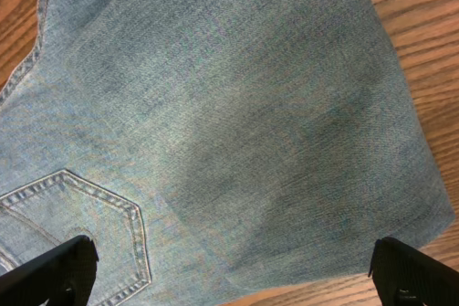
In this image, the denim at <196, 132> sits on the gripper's left.
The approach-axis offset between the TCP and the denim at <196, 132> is eleven centimetres.
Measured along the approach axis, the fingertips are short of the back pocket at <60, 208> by thirteen centimetres.
